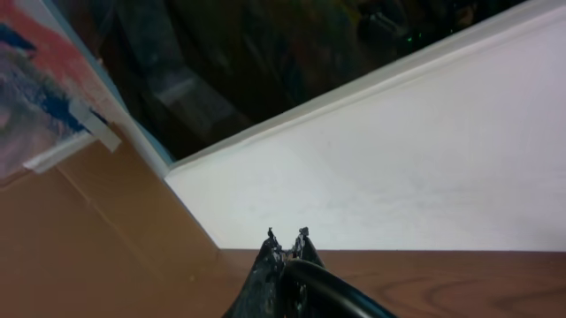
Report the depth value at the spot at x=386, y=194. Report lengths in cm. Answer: 56.8 cm or so.
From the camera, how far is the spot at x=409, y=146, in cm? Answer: Estimated at 48.9 cm.
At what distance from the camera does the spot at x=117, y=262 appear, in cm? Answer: 88.5 cm or so.
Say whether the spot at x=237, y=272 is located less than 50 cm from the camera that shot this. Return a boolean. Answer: false
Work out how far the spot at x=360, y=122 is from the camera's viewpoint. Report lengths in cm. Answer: Roughly 51.4 cm from the viewpoint.
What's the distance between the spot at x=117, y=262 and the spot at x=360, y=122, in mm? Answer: They're about 845 mm apart.
